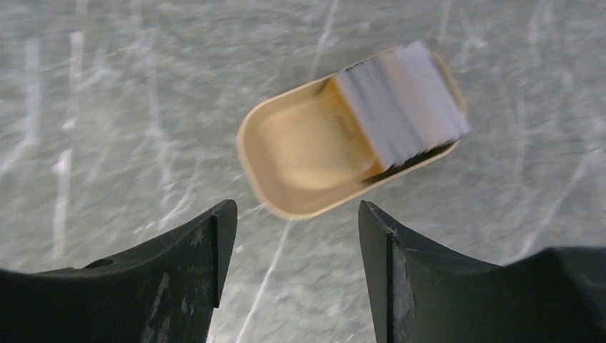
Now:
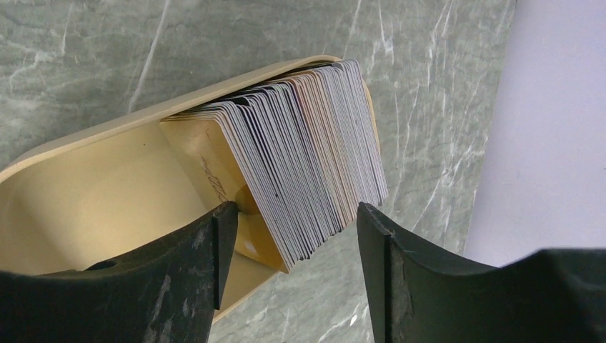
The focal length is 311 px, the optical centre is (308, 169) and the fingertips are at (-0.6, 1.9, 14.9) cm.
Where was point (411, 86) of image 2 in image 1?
[515, 68]
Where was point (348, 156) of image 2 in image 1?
[421, 95]
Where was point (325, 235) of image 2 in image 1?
[413, 149]
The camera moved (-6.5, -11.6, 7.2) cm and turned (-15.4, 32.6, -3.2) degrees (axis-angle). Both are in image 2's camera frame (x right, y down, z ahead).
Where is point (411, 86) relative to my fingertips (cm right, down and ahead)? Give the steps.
In image 1: (515, 68)
Lens distortion: small
With the camera's turn undone = (515, 68) rotated by (15.4, -32.6, 3.2) degrees = (330, 0)
Parallax in y = 0 - 86 = -86 px
Pixels from centre = 0 - 169 = -169 px
Depth = (focal length * move down - pixels from centre * move ahead) / parallax = (311 * (-11.6) - (-169) * 7.2) / (-86) = (-3607.6 - (-1216.8)) / (-86) = -2390.8 / (-86) = 27.8 cm
Right of the camera = (x - centre x) * depth / focal length = (411 - 308) * 27.8 / 311 = 9.2 cm
Down from the camera = (y - centre y) * depth / focal length = (86 - 169) * 27.8 / 311 = -7.4 cm
Offset = (right, down, depth) - fingertips = (9.2, -7.4, 27.8) - (-0.6, 1.9, 14.9) = (9.8, -9.3, 12.9) cm
Between the fingers? no
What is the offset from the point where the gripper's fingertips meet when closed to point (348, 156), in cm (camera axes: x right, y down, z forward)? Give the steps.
In image 1: (421, 95)
Lens distortion: small
With the camera's turn undone = (421, 95) rotated by (15.4, -32.6, 3.2) degrees = (246, 4)
Parallax in y = 4 - 156 = -152 px
Pixels from centre = 4 - 169 = -165 px
Depth = (focal length * move down - pixels from centre * move ahead) / parallax = (311 * (-11.6) - (-165) * 7.2) / (-152) = (-3607.6 - (-1188)) / (-152) = -2419.6 / (-152) = 15.9 cm
Right of the camera = (x - centre x) * depth / focal length = (348 - 308) * 15.9 / 311 = 2.0 cm
Down from the camera = (y - centre y) * depth / focal length = (156 - 169) * 15.9 / 311 = -0.7 cm
Offset = (right, down, depth) - fingertips = (2.0, -0.7, 15.9) - (-0.6, 1.9, 14.9) = (2.6, -2.6, 1.0) cm
Between the fingers? no
